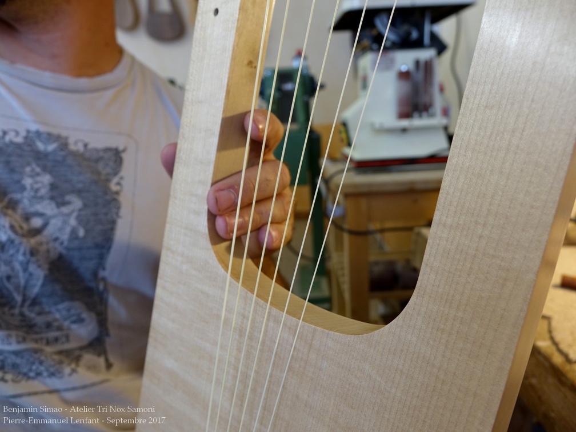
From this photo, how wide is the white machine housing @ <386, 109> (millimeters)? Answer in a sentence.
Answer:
The white machine housing @ <386, 109> is approximately 335 mm in width.
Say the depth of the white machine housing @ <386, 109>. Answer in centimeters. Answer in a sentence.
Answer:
The white machine housing @ <386, 109> sits 203.1 cm from the camera.
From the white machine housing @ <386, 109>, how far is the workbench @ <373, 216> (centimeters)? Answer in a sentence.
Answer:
Taking depth into account, the white machine housing @ <386, 109> and the workbench @ <373, 216> are 37.5 cm apart.
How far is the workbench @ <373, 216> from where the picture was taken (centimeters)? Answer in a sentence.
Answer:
In camera coordinates, the workbench @ <373, 216> has a depth of 186.4 cm.
